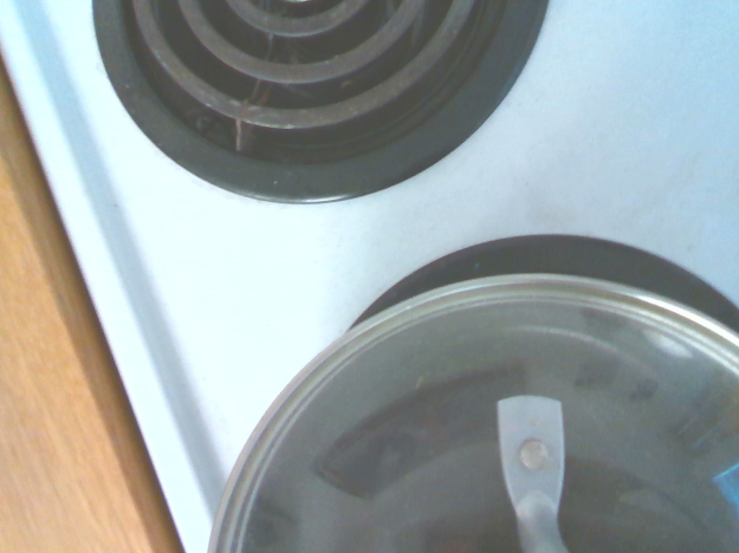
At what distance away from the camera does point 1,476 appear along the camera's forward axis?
0.289 m

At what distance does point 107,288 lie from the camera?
0.945 ft

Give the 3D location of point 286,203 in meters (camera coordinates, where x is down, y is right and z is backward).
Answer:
(-0.029, -0.033, -0.283)

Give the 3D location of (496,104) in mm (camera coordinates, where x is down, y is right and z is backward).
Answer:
(-65, 48, -270)

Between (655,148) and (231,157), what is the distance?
0.161 meters

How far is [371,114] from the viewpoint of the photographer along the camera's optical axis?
10.89 inches

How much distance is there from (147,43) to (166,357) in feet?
0.413

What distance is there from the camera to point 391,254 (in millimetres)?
276

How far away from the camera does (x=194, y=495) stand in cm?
27.7

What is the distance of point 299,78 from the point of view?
0.279 meters

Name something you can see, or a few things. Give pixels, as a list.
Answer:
- lid [391,405]

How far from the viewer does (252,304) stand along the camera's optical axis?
28.3 centimetres

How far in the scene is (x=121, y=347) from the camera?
0.285 meters

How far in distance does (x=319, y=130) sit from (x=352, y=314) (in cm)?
7.3

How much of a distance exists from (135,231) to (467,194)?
0.133 metres
